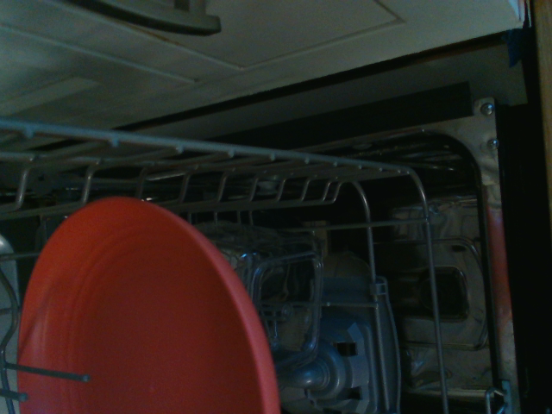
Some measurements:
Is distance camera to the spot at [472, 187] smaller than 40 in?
Yes.
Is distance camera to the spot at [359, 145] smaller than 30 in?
Yes.
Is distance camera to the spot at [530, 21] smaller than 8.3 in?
No.
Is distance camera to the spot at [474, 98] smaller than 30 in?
Yes.
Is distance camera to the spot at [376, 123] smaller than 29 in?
Yes.
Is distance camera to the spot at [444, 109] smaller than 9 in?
No.
